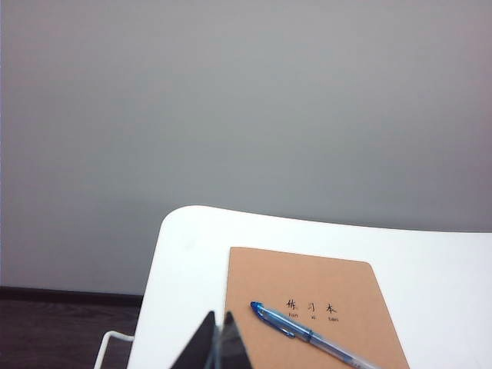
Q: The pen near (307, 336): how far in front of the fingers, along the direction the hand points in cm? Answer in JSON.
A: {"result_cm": 16.0}
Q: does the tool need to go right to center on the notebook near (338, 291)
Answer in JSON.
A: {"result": true}
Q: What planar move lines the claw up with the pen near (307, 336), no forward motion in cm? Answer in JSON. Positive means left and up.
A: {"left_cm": -6.1, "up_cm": -21.0}
